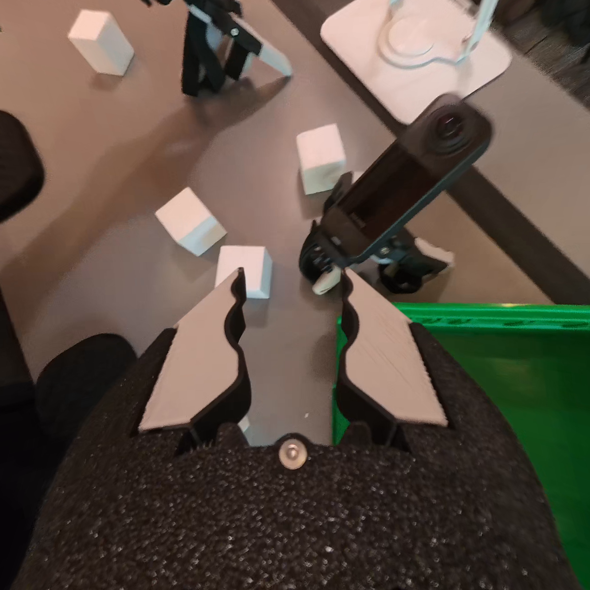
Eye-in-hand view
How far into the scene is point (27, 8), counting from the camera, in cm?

Somewhere near 45.2 centimeters.

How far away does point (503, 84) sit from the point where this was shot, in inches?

The depth is 12.6 inches.

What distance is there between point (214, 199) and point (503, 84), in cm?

40.5 centimeters

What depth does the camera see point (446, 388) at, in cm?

Approximately 7.0 centimeters.

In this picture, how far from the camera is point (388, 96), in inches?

Close to 13.1 inches.

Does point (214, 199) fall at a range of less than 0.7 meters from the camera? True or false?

true

